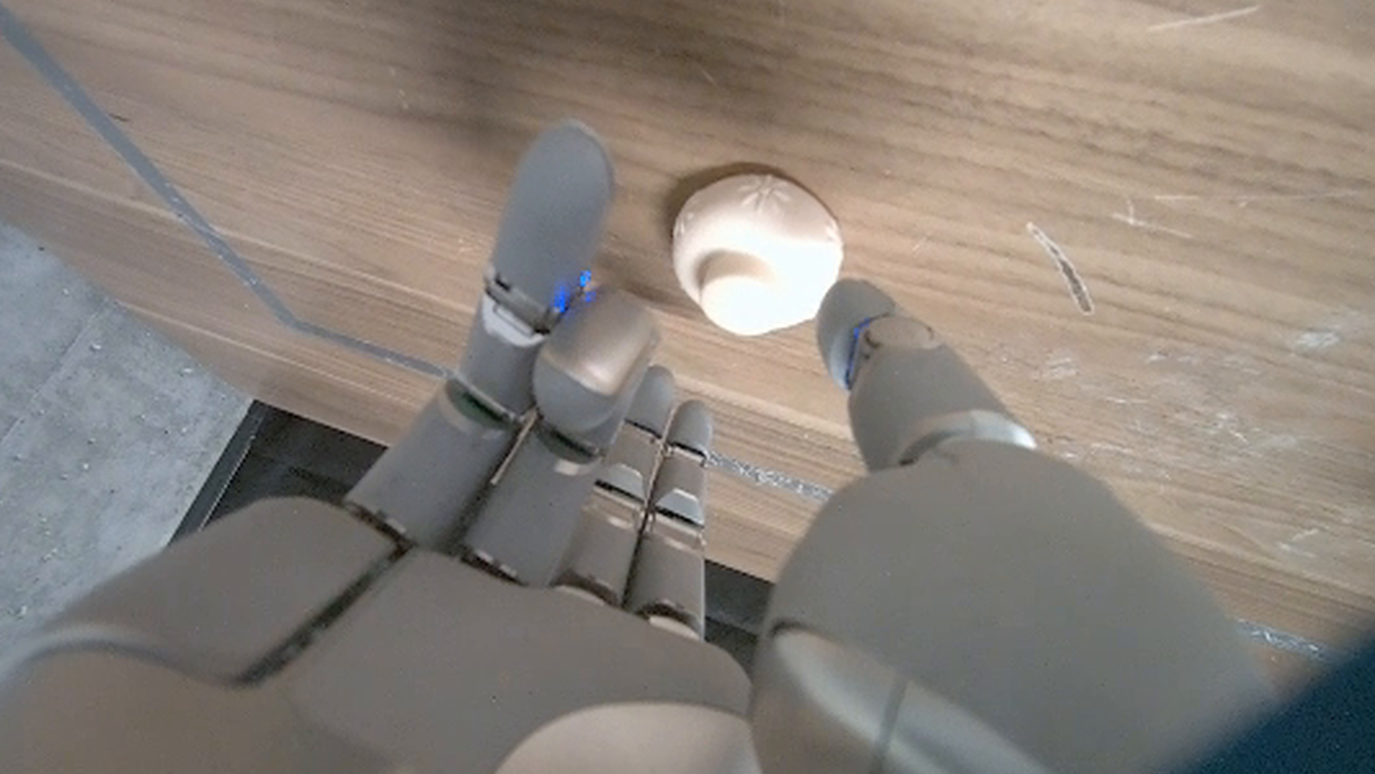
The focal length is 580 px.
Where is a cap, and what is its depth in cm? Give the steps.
Pixel: (757, 251)
Edge pixels: (677, 273), (840, 232)
Apparent span = √((840 - 677)² + (273 - 232)²) = 168 px
True span ≈ 4.6 cm
Distance = focal length × true span / apparent span = 580 × 4.6 / 168 = 15.9 cm
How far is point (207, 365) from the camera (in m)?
0.56
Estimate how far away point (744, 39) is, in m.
0.13
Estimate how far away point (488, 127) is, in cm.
17.4
